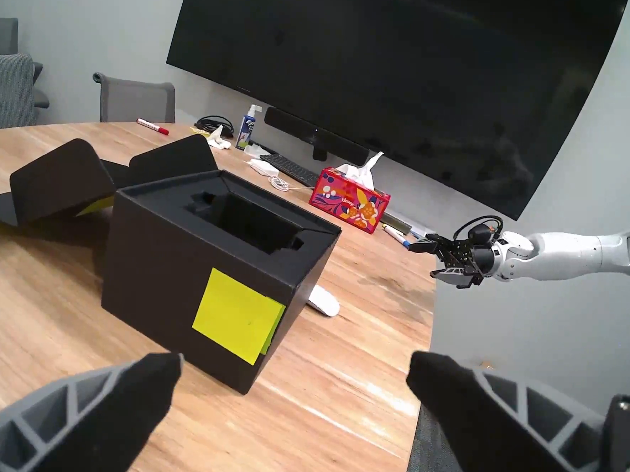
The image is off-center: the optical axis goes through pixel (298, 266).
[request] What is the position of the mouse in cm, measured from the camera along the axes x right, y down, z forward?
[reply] [4.1, 6.1, 59.1]
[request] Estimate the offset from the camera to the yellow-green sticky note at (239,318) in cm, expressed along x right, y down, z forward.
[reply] [-5.7, 5.2, 33.7]
